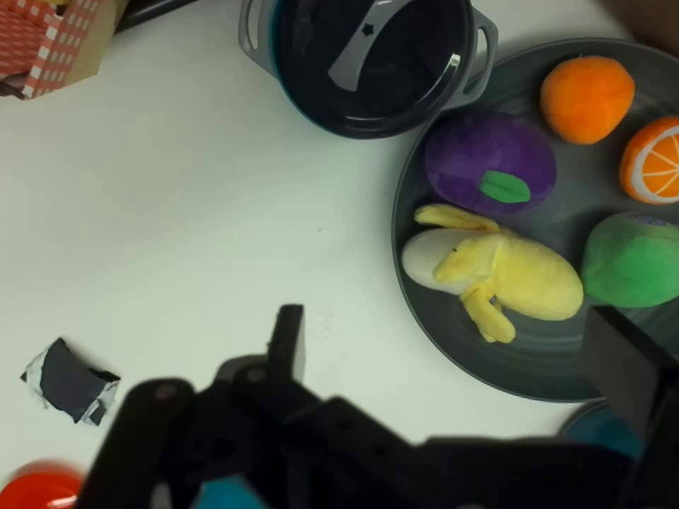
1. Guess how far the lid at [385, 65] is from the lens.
Somewhere near 29.0 centimetres.
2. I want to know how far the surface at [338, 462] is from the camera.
Around 8.4 centimetres.
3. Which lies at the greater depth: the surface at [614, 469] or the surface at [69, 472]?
The surface at [69, 472] is farther.
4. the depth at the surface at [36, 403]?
It's 43.4 centimetres away.
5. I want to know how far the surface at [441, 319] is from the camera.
I'd say 38.1 centimetres.
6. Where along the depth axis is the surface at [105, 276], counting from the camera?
41.2 centimetres.
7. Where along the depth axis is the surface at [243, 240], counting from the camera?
Somewhere near 40.0 centimetres.
